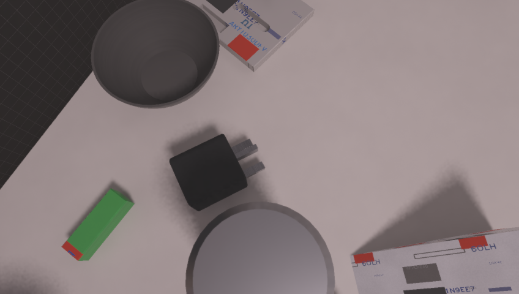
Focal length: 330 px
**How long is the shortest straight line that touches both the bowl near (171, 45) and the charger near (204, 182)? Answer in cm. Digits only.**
3.6

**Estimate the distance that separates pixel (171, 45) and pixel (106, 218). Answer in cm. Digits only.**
16.3

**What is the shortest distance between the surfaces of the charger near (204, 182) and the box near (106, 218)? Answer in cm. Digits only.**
4.4

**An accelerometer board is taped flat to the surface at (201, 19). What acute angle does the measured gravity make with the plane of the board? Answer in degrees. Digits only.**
21

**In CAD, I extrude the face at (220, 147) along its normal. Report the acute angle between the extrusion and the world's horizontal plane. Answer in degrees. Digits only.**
90

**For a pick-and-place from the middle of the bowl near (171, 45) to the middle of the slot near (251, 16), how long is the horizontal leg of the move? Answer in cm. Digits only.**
9.5

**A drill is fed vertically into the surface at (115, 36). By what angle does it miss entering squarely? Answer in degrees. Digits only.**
64

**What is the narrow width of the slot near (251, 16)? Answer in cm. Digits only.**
1.0

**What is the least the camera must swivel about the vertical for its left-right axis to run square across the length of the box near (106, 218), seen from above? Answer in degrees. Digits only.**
37

